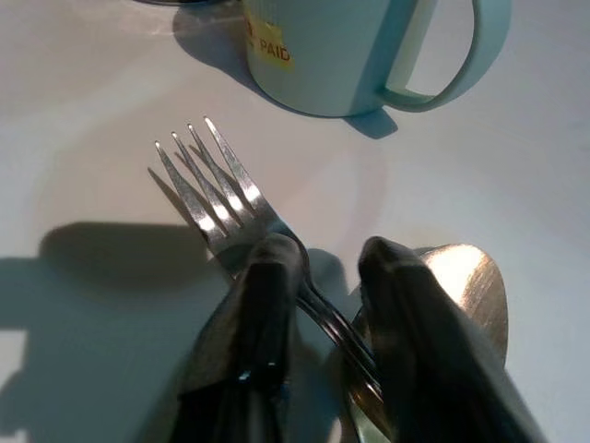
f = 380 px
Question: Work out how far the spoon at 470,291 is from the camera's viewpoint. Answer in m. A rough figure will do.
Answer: It's about 0.12 m away.

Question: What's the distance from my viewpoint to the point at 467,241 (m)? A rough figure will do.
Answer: Somewhere near 0.14 m.

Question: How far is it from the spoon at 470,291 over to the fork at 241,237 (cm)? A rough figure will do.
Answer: It's about 8 cm.

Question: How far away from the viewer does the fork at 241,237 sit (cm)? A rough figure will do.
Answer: Around 14 cm.

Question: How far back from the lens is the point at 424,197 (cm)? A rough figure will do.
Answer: The depth is 16 cm.

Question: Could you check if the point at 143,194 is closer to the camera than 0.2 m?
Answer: Yes

